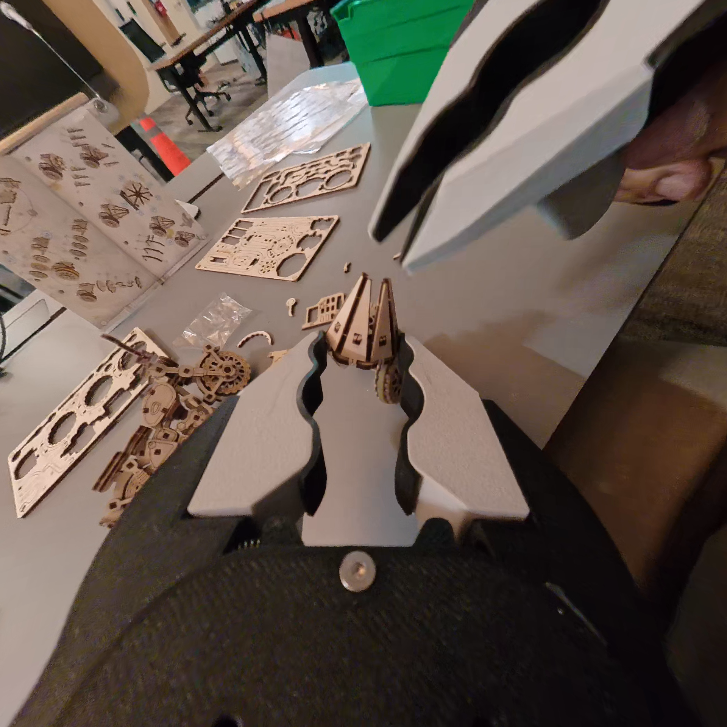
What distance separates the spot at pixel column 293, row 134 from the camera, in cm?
48.9 cm.
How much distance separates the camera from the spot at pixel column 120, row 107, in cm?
34.6 cm.
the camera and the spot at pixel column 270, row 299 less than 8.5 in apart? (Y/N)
N.
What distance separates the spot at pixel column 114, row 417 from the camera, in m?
0.265 m.
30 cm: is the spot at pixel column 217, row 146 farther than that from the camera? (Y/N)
Y.
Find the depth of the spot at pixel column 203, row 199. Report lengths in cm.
47.8 cm.
